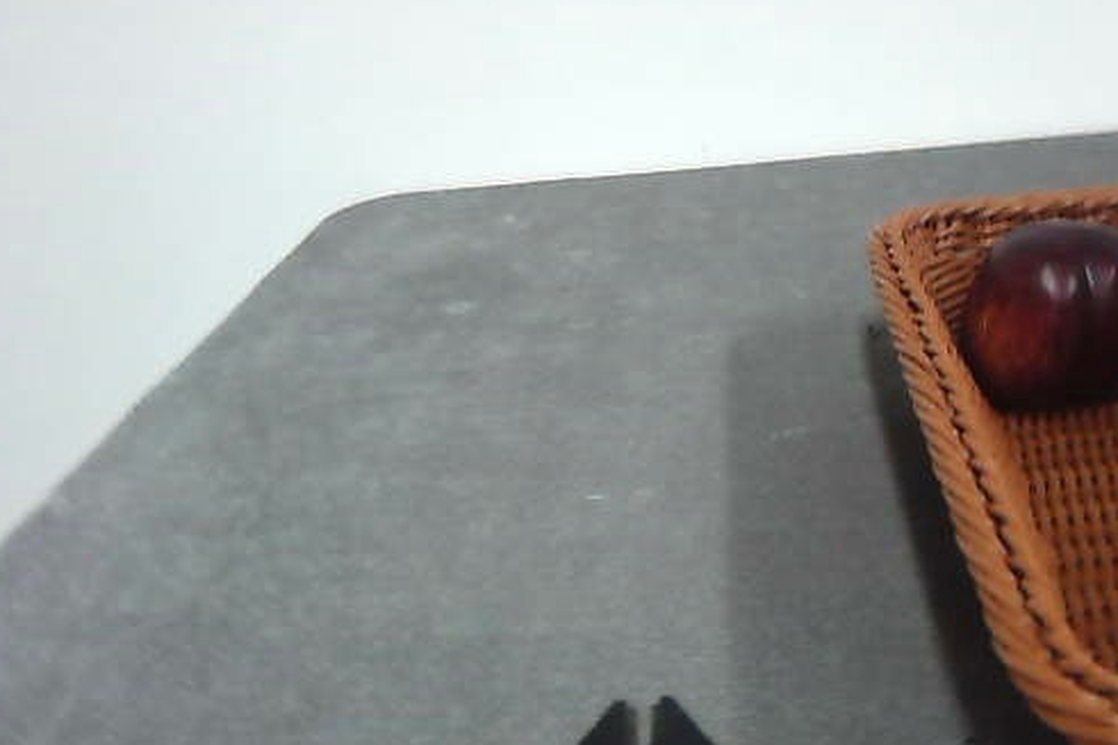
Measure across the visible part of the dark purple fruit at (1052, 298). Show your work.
Actual size: about 6.4 cm
Endpoints: (1047, 222), (1060, 406)
Size in pixels = sqrt((1060 - 1047)^2 + (406 - 222)^2) = 184 px
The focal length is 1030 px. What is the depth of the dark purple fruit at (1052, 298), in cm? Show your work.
Depth = focal length * actual size / size in pixels = 1030 * 6.4 / 184 = 35.8 cm
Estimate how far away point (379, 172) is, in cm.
71.4
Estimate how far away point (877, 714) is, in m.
0.28
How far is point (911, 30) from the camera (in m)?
0.65
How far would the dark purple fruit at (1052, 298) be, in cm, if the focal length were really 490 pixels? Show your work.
Depth = focal length * actual size / size in pixels = 490 * 6.4 / 184 = 17.0 cm
